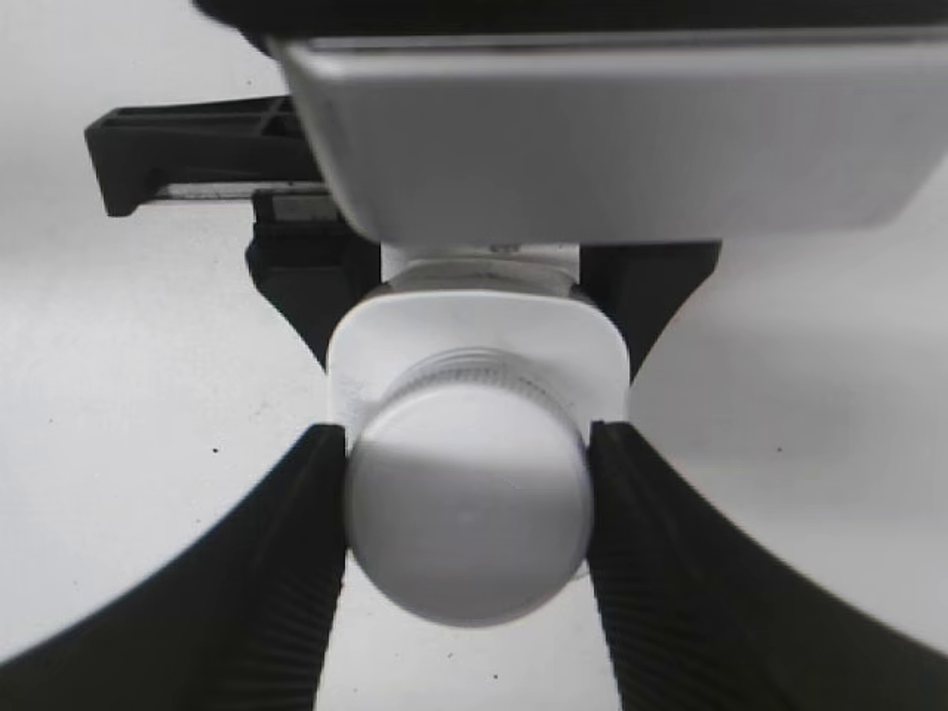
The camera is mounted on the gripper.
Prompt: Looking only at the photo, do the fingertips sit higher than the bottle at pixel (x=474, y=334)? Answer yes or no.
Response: no

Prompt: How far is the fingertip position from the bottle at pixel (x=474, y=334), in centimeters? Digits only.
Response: 2.5

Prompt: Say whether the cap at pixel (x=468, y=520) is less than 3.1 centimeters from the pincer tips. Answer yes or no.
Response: yes

